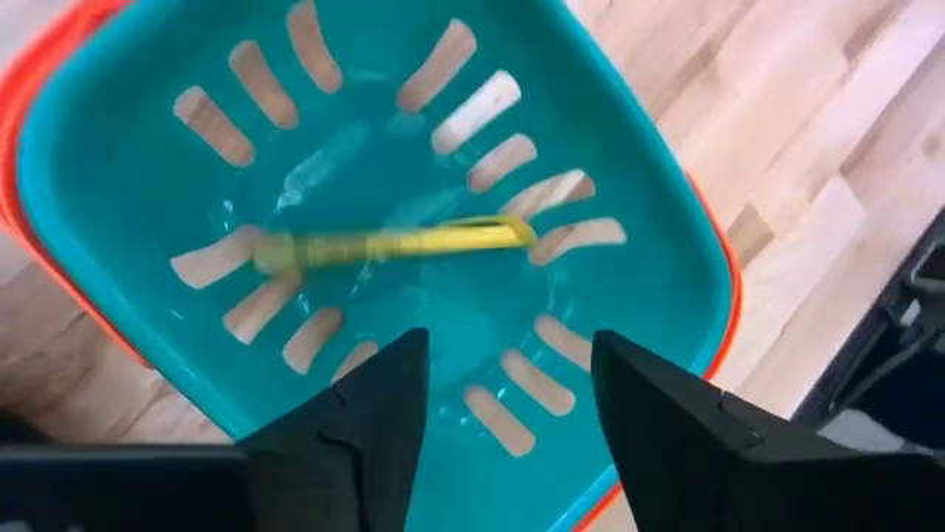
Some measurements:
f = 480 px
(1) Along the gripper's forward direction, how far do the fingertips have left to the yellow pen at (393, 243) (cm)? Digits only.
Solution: 13.3
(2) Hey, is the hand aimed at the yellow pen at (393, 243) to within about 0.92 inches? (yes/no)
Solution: no
